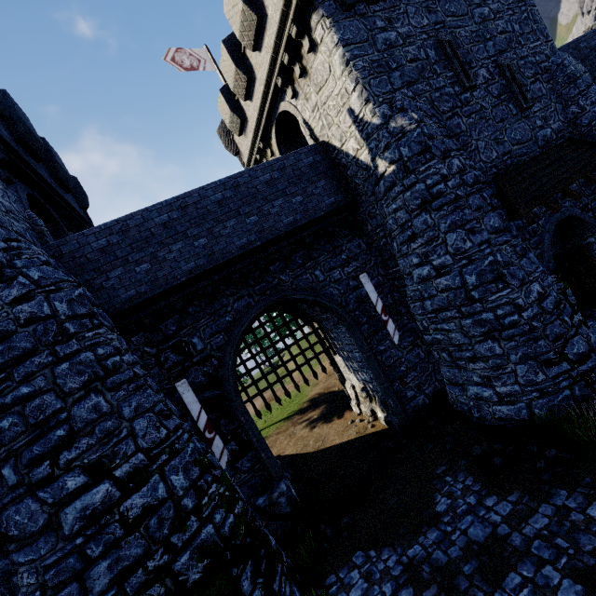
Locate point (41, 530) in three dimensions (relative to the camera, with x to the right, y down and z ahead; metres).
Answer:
(-4.28, 3.87, 4.97)

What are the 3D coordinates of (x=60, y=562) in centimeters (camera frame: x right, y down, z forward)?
(-393, 436, 492)

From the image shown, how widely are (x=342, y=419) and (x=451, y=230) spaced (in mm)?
10533

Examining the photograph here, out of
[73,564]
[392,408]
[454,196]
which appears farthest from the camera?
[392,408]

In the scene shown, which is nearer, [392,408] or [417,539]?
[417,539]

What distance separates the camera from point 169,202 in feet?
31.0

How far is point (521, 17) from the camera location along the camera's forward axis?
11.4 meters

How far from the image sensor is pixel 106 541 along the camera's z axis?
5.03 meters

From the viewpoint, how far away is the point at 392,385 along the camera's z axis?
11500 mm

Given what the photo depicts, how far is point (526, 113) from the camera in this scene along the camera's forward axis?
35.4 ft

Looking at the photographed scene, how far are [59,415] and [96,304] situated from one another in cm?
250

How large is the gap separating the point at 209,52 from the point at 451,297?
1897cm

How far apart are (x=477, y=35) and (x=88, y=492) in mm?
16941

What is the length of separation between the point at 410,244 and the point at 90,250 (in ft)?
31.8

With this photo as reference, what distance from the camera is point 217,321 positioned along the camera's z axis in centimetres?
990

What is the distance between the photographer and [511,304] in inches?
322

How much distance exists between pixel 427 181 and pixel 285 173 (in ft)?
15.9

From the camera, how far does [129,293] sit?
28.9 ft

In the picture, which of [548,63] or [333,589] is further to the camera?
[548,63]

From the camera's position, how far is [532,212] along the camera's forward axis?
1020 centimetres

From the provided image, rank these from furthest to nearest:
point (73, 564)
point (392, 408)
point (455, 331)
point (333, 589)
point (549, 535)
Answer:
point (392, 408) > point (455, 331) > point (333, 589) > point (549, 535) > point (73, 564)

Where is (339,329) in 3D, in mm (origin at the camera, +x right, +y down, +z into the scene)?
(1734, 1305, 12469)

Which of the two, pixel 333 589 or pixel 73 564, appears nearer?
pixel 73 564
